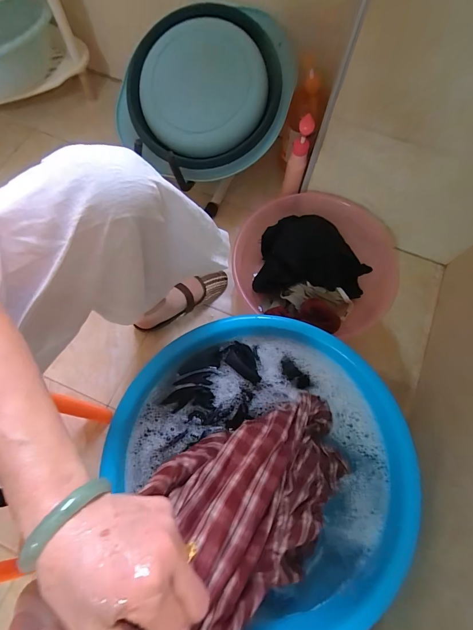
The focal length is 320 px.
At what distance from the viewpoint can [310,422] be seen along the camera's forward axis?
54.3 cm

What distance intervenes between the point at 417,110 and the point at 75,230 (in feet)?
1.943

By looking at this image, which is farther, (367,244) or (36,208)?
(367,244)

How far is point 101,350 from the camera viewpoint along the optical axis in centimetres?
73.7

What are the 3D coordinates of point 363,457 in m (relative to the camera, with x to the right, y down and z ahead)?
(0.220, 0.247, 0.553)

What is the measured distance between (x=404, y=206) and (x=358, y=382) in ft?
1.345

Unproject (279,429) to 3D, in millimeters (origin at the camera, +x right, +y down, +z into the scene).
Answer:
(58, 155, 431)

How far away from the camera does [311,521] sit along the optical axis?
1.452 feet

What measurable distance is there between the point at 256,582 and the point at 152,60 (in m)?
0.906

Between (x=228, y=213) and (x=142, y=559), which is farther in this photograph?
(x=228, y=213)

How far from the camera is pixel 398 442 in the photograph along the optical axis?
0.580 metres

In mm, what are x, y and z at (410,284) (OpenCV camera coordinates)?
(428, -75, 784)

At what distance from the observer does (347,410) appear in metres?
0.575

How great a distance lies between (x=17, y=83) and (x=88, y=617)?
1.071 m

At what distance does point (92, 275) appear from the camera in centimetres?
36.1

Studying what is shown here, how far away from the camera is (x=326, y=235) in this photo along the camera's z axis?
0.764 metres

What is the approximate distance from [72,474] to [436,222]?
0.817 meters

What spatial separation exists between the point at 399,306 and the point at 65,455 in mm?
753

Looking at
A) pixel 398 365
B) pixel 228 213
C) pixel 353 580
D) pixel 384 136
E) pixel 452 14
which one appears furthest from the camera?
pixel 228 213

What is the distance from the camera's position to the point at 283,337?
0.605m

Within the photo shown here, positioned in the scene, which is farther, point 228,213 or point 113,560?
point 228,213

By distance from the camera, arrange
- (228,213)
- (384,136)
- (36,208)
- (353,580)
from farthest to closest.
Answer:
1. (228,213)
2. (384,136)
3. (353,580)
4. (36,208)

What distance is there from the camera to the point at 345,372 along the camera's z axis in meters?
0.585
